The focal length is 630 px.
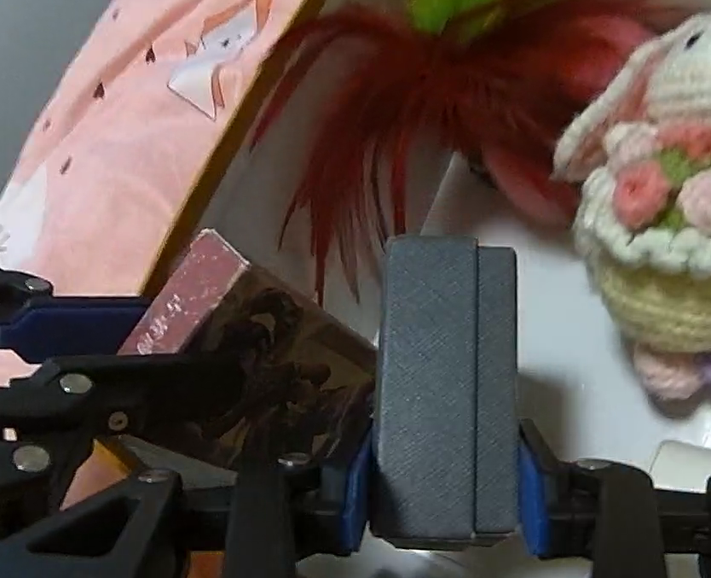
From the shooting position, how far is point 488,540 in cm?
12.2

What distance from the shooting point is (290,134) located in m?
0.214

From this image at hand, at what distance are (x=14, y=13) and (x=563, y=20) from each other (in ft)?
3.959

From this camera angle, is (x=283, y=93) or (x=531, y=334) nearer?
(x=283, y=93)

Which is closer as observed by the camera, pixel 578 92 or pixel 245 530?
pixel 245 530

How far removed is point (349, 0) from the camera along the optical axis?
22.0 centimetres

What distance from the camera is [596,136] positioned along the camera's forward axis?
18.6cm

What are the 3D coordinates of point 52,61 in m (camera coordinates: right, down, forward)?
(-0.622, -0.444, 1.118)

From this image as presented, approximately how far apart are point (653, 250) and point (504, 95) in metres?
0.083

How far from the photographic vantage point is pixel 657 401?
7.74 inches

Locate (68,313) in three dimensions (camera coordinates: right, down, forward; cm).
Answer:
(-7.7, 0.7, 15.9)

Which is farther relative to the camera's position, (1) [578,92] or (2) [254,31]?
(2) [254,31]

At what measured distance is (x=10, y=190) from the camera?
471mm

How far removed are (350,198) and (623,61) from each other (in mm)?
104

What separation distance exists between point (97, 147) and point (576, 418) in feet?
1.109

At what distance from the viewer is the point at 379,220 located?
22.2 cm

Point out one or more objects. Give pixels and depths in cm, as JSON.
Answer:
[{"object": "dark grey case", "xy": [445, 383], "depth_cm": 13.0}, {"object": "maroon box", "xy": [253, 358], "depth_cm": 16.5}]

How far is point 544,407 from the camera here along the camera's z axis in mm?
221
